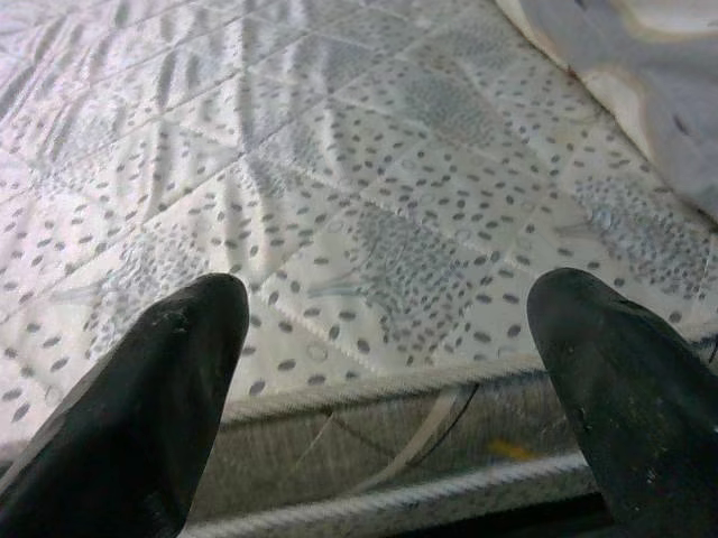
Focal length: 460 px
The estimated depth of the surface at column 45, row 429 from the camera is 6 cm.
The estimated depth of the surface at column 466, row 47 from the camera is 45 cm.
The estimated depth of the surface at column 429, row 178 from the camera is 31 cm.
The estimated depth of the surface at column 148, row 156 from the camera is 34 cm.
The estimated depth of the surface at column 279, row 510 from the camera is 23 cm.
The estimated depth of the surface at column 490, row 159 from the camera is 33 cm.
